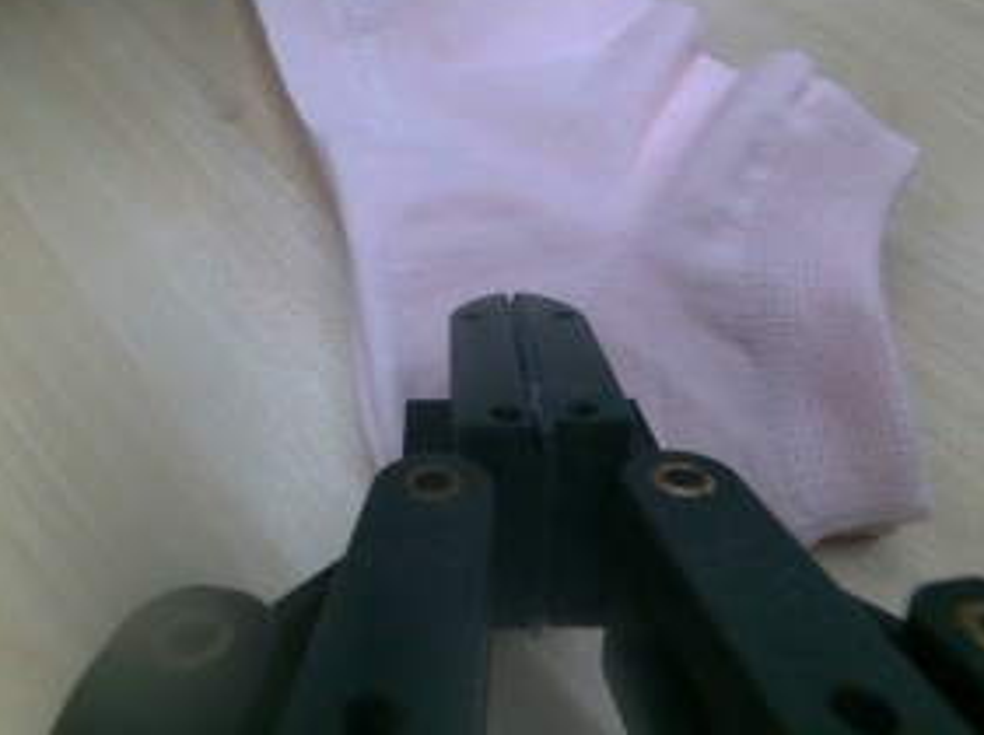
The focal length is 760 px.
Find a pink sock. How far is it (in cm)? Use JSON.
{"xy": [565, 166], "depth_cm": 12.6}
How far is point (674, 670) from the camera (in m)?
0.063
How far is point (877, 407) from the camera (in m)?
0.095
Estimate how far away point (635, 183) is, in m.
0.122
